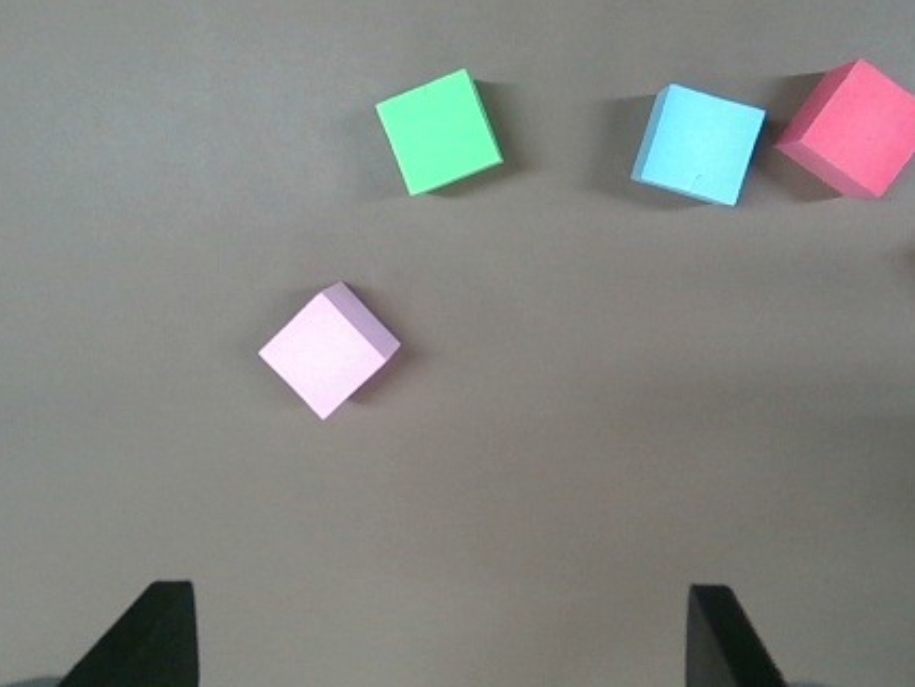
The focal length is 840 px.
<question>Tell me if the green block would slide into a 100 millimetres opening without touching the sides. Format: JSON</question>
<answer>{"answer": true}</answer>
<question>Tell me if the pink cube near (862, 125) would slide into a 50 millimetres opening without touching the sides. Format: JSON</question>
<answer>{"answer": false}</answer>
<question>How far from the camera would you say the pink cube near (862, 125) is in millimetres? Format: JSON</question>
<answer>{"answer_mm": 502}</answer>
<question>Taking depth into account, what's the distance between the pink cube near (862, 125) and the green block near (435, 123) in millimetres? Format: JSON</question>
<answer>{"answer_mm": 259}</answer>
